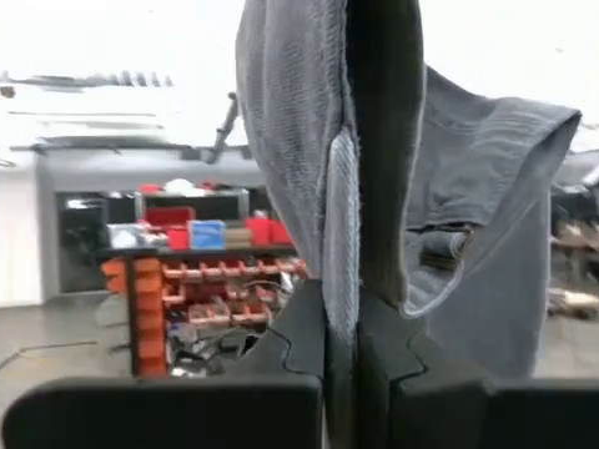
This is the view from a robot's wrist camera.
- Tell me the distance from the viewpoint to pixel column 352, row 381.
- around 0.080 m
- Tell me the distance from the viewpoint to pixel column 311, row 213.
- around 0.098 m
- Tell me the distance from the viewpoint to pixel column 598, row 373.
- around 3.149 m
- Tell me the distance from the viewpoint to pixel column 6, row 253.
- around 4.883 m
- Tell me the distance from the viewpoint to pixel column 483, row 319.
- around 0.185 m
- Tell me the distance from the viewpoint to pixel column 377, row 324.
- around 0.077 m
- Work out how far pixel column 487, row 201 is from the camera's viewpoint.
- around 0.193 m
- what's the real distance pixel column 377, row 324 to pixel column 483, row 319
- around 0.131 m
